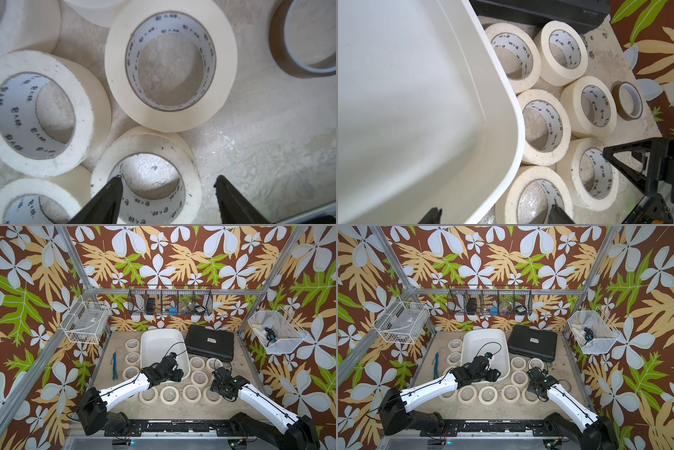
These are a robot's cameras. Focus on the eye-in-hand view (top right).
| the shallow white plastic storage box @ (509,132) depth (from camera) (cm) | 19.7 |
| sideways move to the shallow white plastic storage box @ (509,132) (cm; count right as positive) | +1.3 |
